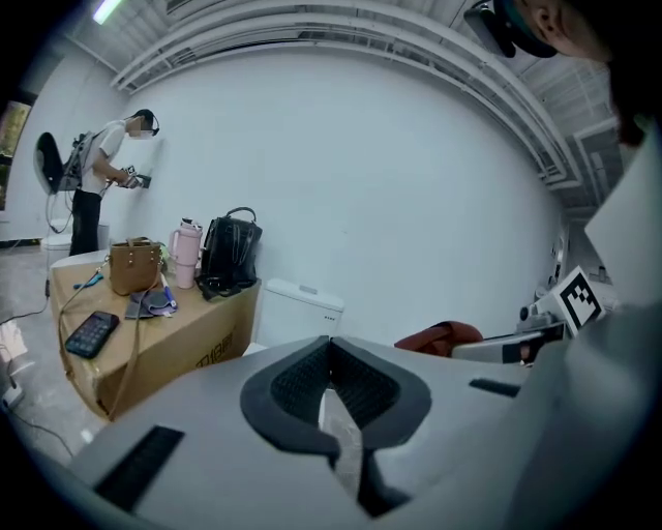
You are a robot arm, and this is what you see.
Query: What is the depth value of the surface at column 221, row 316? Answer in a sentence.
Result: It's roughly 19.9 in from the lens.
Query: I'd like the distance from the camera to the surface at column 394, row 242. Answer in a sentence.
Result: The depth is 33.4 in.
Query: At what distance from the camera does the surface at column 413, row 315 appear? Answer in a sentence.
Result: It's 35.0 in away.
